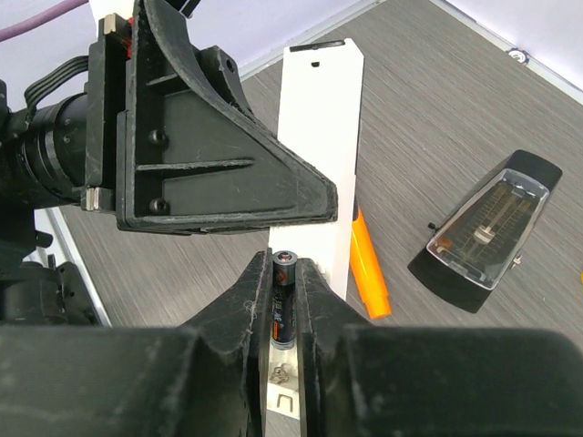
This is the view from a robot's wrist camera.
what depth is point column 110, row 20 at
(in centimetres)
17.0
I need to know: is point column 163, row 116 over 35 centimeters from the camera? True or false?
False.
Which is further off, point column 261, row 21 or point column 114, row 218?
point column 261, row 21
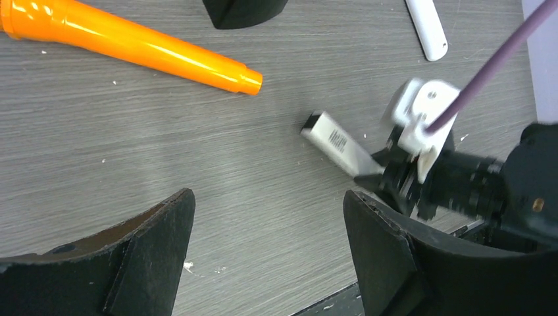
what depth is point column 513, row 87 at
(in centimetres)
58.9
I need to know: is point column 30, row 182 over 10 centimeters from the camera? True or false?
True.
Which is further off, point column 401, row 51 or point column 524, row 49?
point column 524, row 49
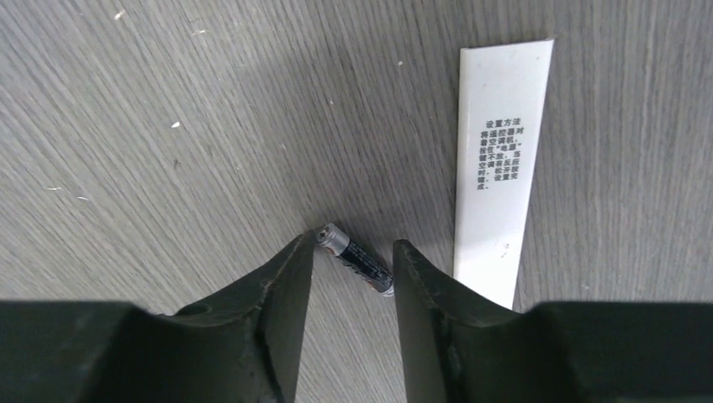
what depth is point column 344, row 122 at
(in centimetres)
12.7
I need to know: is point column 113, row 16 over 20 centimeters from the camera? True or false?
False.
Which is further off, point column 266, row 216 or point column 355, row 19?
point column 266, row 216
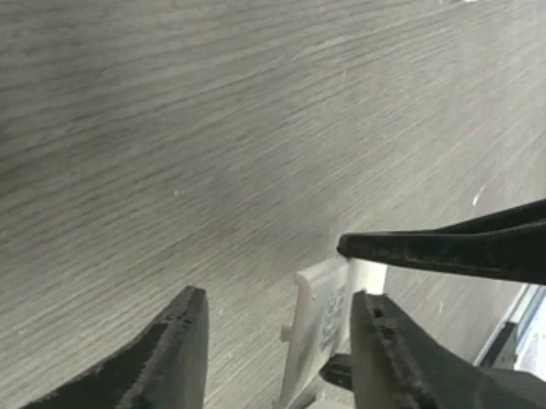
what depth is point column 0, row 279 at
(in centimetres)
14.8
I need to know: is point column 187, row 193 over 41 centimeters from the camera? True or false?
False.
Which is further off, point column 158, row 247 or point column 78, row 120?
point column 158, row 247
